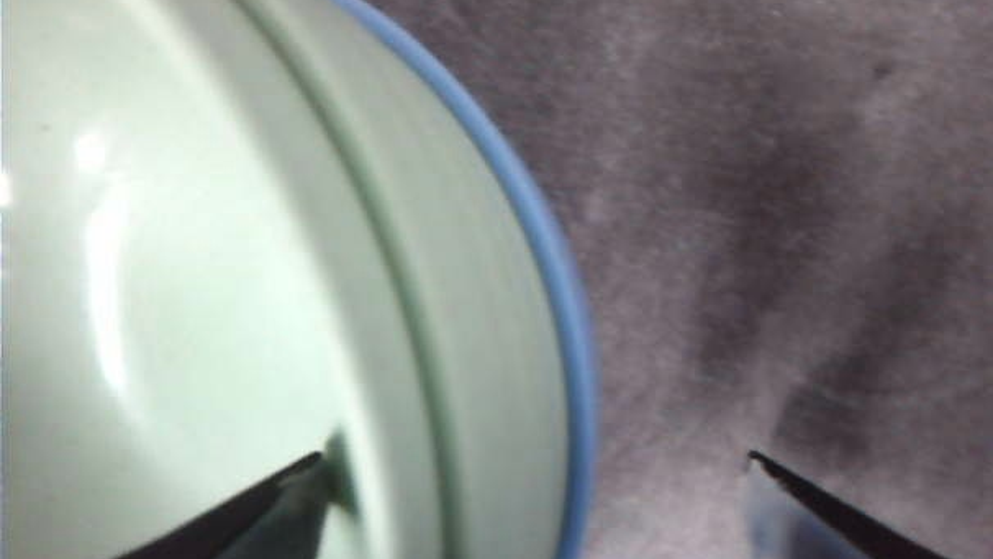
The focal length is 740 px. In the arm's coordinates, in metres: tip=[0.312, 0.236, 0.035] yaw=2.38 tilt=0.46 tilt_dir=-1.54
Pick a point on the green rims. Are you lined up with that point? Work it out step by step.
Green rims: at (412, 349)
Going straight down, the gripper lands at: (572, 447)
Error right in the image ≈ 0.008 m (as if seen from straight overhead; perspective puts the point's pixel left of the landing spot)
Error up in the image ≈ 0.027 m
Image right, in the arm's axes = (cos(yaw), sin(yaw)) = (cos(2.38), sin(2.38)) = (-0.724, 0.690)
Image up, in the arm's axes = (-sin(yaw), cos(yaw)) = (-0.690, -0.724)
Move = error right · image right + error up · image up = 0.008 · (-0.724, 0.690) + 0.027 · (-0.690, -0.724) = (-0.024, -0.014) m
New position = tip + move = (0.312, 0.236) + (-0.024, -0.014) = (0.288, 0.222) m
Length of the move = √((-0.024)² + (-0.014)²) = 0.028 m
Lined up (within 0.02 m)? 0.028 ≥ 0.02, so no
